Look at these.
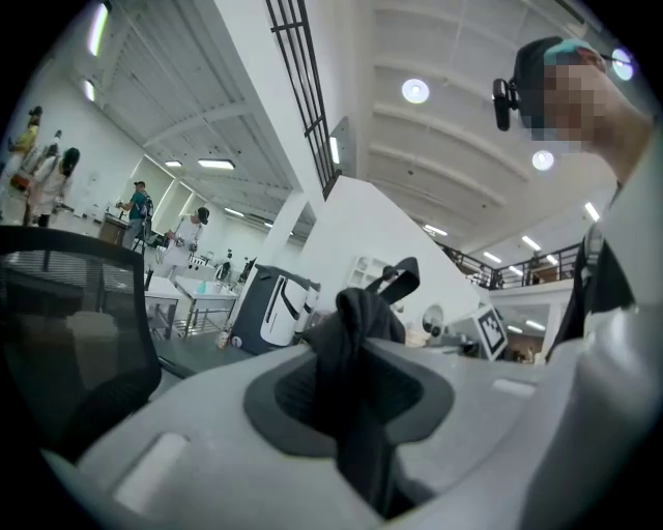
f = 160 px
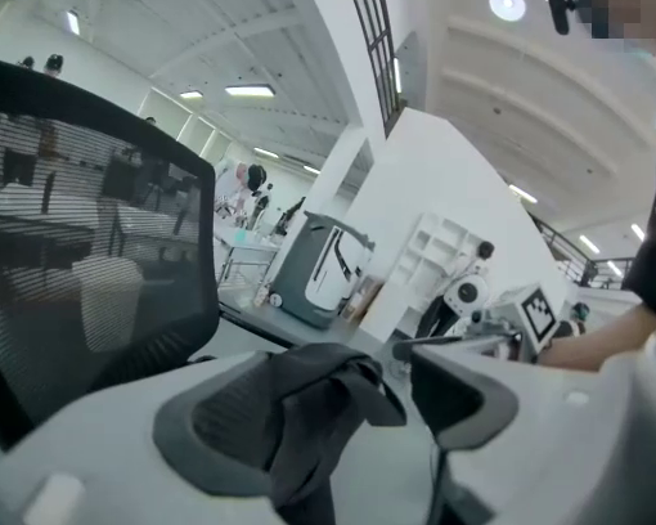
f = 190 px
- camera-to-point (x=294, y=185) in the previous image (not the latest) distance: 239 centimeters.
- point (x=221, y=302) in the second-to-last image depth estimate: 164 centimeters.
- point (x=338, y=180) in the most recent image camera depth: 248 centimeters.
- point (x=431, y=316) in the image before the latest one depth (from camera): 283 centimeters.
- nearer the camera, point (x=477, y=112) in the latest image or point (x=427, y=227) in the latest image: Point (x=427, y=227) in the latest image.
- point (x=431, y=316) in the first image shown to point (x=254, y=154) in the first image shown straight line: 459 centimeters.
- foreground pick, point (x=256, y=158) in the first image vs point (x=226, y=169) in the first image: Point (x=256, y=158) in the first image.
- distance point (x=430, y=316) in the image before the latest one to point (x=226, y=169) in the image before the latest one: 575 centimeters.
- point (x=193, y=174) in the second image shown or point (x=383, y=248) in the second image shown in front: Point (x=193, y=174) in the second image shown.
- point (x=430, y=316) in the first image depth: 283 centimeters.
